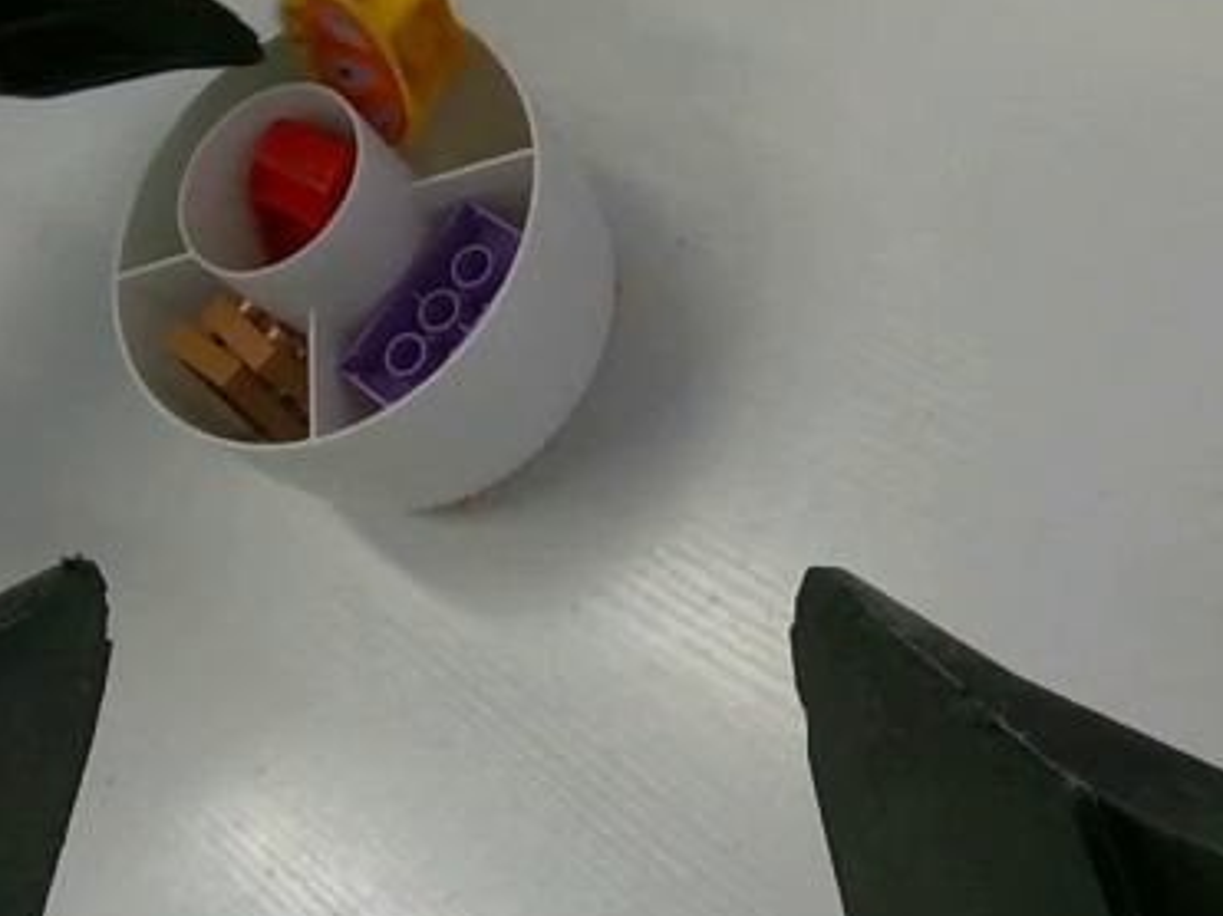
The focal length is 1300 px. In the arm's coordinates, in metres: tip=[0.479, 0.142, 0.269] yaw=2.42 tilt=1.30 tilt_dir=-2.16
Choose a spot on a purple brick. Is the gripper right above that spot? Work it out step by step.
Purple brick: at (446, 291)
Spot straight below the gripper: (841, 816)
Error right in the picture ≈ -0.084 m
Error up in the picture ≈ 0.141 m
Picture right, in the arm's axes = (cos(yaw), sin(yaw)) = (cos(2.42), sin(2.42)) = (-0.751, 0.661)
Picture up, in the arm's axes = (-sin(yaw), cos(yaw)) = (-0.661, -0.751)
Move = error right * picture right + error up * picture up = -0.084 * (-0.751, 0.661) + 0.141 * (-0.661, -0.751) = (-0.030, -0.161) m
Goal = tip + move = (0.479, 0.142) + (-0.030, -0.161) = (0.449, -0.019) m
Length of the move = sqrt((-0.030)^2 + (-0.161)^2) = 0.164 m
Lined up (within 0.02 m)? 0.164 >= 0.02, so no
